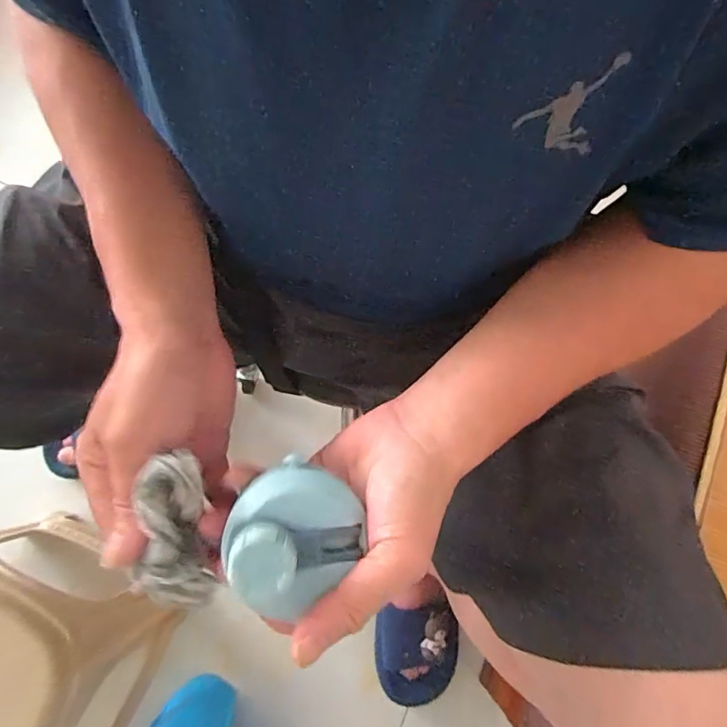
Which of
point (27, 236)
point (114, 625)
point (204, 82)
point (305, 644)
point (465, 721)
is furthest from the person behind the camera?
point (465, 721)

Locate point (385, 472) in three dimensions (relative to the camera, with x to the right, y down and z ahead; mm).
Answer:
(12, 60, 263)

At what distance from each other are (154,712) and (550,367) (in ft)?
2.343

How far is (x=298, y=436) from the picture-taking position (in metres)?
0.759

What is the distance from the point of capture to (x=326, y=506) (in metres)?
0.249

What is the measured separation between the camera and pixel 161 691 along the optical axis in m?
0.654

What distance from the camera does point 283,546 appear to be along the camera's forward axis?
0.222m

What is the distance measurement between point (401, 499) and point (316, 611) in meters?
0.068

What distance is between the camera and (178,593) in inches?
9.96

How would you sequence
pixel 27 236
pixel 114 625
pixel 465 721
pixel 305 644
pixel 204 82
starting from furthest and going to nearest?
pixel 465 721
pixel 114 625
pixel 27 236
pixel 204 82
pixel 305 644

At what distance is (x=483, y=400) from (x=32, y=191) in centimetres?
36.9

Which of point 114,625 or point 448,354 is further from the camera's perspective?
point 114,625

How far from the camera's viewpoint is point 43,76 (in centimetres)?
29.1

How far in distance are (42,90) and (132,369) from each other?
0.190 meters

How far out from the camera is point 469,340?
313 millimetres

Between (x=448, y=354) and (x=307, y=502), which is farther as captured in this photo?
(x=448, y=354)

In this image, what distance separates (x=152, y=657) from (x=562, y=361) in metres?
0.690

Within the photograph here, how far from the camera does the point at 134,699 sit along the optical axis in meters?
0.627

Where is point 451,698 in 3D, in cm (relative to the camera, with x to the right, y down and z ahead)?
(13.5, 51.5, 72.9)

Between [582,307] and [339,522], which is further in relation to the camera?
[582,307]

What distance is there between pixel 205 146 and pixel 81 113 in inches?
2.97

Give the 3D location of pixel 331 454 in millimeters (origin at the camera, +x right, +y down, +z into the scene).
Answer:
(-20, 57, 297)

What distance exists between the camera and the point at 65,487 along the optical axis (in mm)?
828
